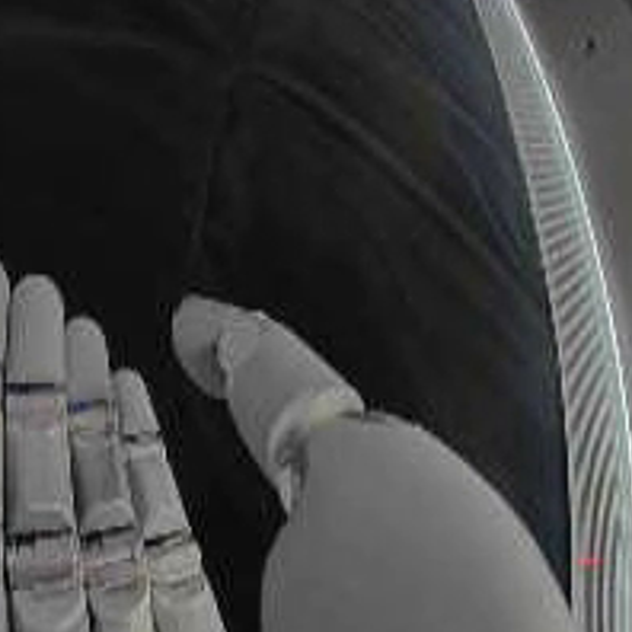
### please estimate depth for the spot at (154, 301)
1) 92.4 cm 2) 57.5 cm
2

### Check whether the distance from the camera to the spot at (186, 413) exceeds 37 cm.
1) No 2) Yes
2

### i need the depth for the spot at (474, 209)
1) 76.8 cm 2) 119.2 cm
2

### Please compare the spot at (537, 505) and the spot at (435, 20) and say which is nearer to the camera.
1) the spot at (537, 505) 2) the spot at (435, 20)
1

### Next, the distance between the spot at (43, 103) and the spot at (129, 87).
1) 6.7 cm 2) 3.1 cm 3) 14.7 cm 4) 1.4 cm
3

